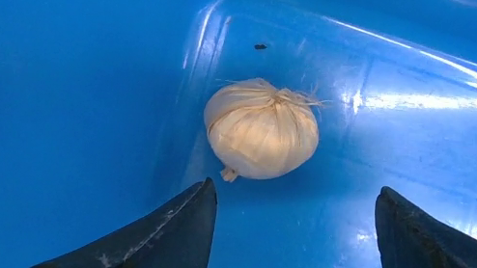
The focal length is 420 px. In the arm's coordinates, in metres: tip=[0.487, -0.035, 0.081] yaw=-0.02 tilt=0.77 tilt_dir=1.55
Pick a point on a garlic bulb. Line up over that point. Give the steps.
Garlic bulb: at (259, 117)
Where the gripper would land: (296, 167)
Gap right in the image ≈ -0.014 m
Gap up in the image ≈ 0.027 m
Image right, in the arm's axes = (cos(yaw), sin(yaw)) = (cos(-0.02), sin(-0.02)) = (1.000, -0.020)
Image up, in the arm's axes = (-sin(yaw), cos(yaw)) = (0.020, 1.000)
Move = gap right * image right + gap up * image up = -0.014 * (1.000, -0.020) + 0.027 * (0.020, 1.000) = (-0.013, 0.027) m
Goal = tip + move = (0.487, -0.035) + (-0.013, 0.027) = (0.474, -0.008) m
Length of the move = sqrt((-0.013)^2 + 0.027^2) = 0.030 m
Lined up to begin with (within 0.02 m)? 0.030 >= 0.02, so no
